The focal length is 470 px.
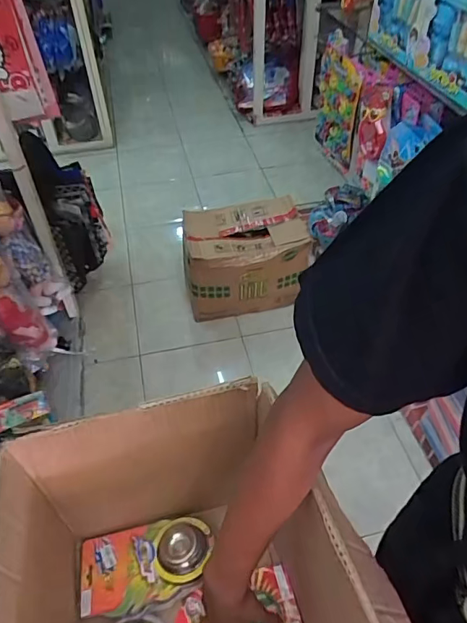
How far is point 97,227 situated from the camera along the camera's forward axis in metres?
1.704

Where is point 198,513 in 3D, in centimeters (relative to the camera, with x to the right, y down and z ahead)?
(-5.4, 30.9, 71.7)

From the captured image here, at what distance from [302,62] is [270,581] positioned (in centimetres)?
266.4

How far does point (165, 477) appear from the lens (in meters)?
0.609

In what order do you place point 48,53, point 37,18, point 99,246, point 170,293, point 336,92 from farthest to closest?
1. point 48,53
2. point 37,18
3. point 170,293
4. point 99,246
5. point 336,92

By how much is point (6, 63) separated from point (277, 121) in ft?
5.966

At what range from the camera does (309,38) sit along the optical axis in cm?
253.8

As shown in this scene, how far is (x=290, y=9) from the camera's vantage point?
2333 millimetres

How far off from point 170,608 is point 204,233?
50.46 inches

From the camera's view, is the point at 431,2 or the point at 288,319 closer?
the point at 431,2

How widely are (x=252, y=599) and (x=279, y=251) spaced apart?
1229 mm

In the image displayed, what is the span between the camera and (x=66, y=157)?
2593mm

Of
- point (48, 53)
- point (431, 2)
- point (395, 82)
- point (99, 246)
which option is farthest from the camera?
point (48, 53)

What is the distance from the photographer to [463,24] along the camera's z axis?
101.2 cm

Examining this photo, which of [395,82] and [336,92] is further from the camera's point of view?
[336,92]

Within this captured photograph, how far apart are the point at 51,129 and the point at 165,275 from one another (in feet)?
3.638

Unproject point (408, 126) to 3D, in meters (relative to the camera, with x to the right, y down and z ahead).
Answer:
(0.481, -0.508, 1.289)

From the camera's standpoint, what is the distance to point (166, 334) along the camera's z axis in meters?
1.778

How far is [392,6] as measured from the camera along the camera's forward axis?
1.210 metres

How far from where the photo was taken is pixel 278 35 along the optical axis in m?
2.405

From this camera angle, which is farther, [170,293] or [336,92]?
[170,293]

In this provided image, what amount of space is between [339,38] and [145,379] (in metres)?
1.372

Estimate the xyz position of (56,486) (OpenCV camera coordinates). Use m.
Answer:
(-0.213, 0.210, 0.563)
